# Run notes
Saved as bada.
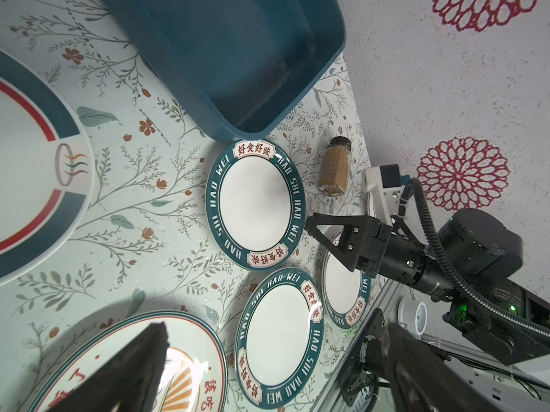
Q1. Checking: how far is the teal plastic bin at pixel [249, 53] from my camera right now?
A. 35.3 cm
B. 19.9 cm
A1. A

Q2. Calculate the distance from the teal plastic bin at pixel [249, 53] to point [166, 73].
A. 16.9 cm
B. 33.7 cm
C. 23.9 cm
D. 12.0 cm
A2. A

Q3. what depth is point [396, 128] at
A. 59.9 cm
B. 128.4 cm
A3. A

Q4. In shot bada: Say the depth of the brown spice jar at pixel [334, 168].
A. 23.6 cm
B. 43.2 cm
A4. B

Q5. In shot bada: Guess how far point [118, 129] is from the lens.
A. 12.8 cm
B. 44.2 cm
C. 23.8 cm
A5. C

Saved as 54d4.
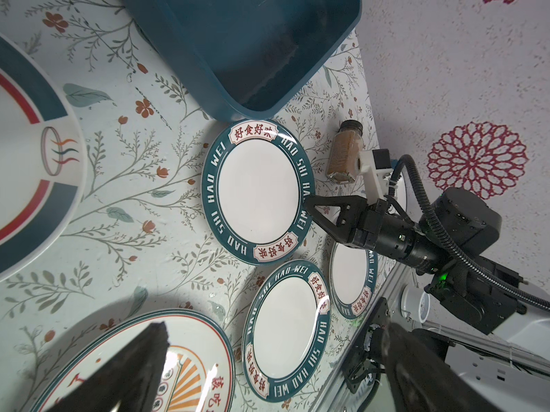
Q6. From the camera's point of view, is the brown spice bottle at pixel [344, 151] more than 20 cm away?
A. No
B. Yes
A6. B

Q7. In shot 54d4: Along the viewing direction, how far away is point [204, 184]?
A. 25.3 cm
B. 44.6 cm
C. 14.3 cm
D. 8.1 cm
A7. A

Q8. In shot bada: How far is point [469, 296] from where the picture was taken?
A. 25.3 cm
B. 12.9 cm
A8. A

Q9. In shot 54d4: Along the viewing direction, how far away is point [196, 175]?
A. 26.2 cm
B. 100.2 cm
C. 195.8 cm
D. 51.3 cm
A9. A

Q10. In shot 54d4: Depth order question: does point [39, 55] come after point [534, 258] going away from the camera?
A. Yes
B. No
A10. B

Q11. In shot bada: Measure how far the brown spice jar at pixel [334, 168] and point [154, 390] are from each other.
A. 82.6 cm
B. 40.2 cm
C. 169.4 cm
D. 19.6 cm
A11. B

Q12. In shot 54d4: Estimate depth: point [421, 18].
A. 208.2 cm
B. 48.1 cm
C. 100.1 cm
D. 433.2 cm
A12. B

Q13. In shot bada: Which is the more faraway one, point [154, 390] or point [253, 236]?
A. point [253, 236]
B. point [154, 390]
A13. A

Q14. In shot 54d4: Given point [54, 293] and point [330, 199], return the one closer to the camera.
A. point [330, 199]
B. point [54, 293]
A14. B

